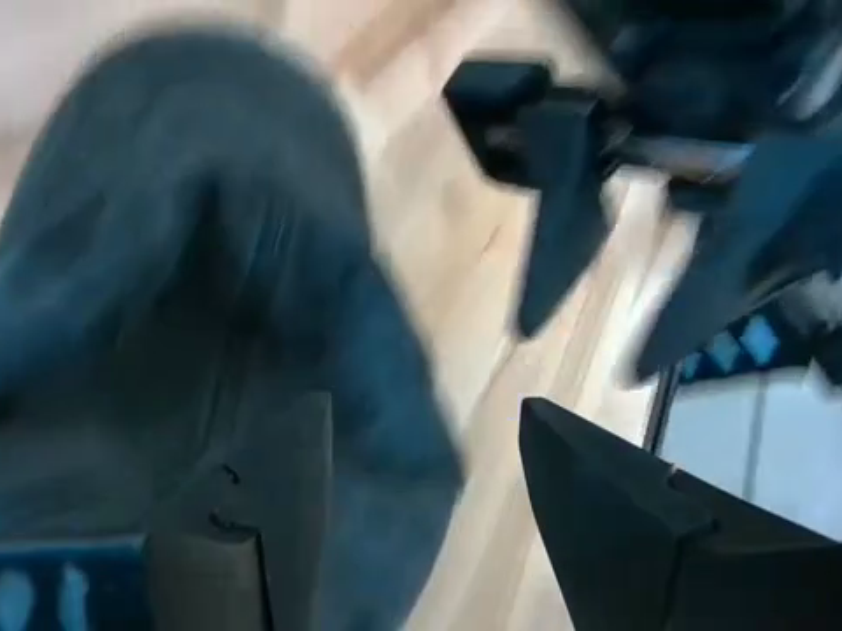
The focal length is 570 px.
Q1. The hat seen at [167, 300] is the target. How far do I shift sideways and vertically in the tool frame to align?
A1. Left by 4.2 inches, down by 0.9 inches.

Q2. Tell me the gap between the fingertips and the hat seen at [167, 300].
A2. About 7.1 inches.

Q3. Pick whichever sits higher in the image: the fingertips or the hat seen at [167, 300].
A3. The hat seen at [167, 300].

